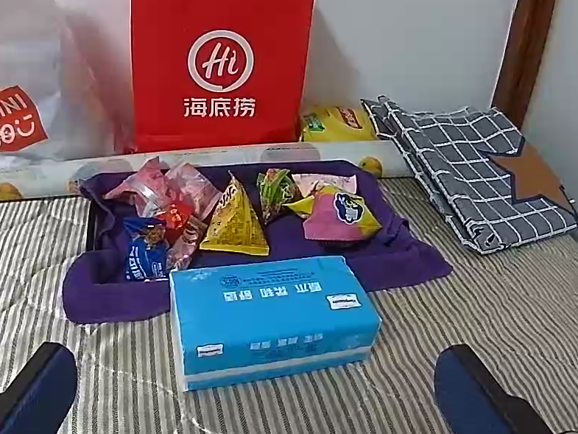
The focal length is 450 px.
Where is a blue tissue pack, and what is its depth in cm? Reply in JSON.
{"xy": [273, 321], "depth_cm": 32.8}
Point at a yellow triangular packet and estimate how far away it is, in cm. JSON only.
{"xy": [236, 222], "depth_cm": 46.9}
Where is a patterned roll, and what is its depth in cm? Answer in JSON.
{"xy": [323, 155], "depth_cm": 60.9}
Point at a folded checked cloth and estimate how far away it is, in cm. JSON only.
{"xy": [474, 174], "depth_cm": 61.3}
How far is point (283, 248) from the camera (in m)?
0.491
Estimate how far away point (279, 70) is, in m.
0.576
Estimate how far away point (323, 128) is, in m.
0.667
